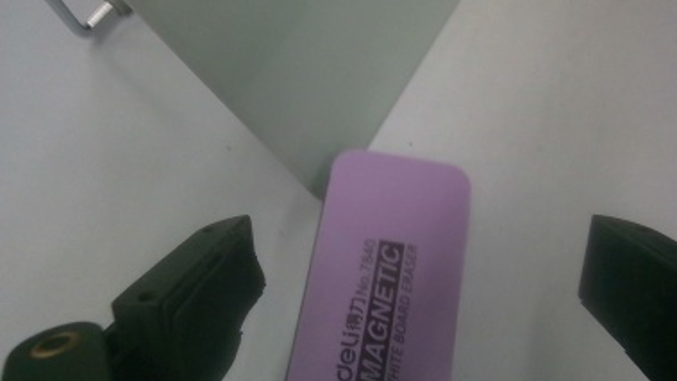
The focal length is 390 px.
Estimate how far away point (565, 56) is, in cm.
18.9
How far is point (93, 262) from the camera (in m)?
0.149
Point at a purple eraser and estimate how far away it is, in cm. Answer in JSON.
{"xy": [368, 374], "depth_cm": 11.7}
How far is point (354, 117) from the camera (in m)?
0.152
